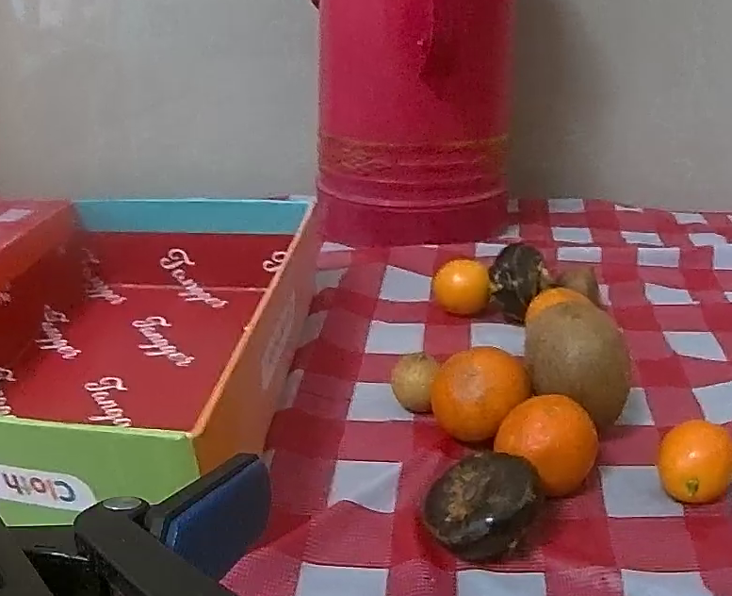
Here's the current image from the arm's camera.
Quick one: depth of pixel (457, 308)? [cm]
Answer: About 39.9 cm.
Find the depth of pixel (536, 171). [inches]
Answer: About 24.3 in.
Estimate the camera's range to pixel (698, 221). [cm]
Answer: About 55.8 cm.
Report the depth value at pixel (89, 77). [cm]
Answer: About 64.9 cm.
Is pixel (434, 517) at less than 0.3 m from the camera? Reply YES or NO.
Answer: YES.
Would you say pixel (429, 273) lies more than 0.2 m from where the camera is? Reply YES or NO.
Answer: YES.
